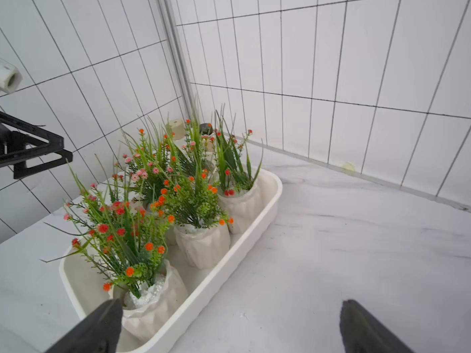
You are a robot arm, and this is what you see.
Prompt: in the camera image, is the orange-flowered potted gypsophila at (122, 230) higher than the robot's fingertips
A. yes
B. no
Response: A. yes

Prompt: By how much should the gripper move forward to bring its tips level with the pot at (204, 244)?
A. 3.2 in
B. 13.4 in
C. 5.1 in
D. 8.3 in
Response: D. 8.3 in

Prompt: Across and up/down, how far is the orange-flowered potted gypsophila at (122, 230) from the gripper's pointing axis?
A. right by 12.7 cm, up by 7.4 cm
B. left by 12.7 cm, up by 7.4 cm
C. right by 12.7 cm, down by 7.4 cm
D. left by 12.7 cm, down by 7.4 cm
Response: D. left by 12.7 cm, down by 7.4 cm

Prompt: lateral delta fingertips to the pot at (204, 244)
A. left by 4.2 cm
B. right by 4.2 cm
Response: A. left by 4.2 cm

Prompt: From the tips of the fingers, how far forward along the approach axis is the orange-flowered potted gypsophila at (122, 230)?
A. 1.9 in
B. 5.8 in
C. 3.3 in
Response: B. 5.8 in

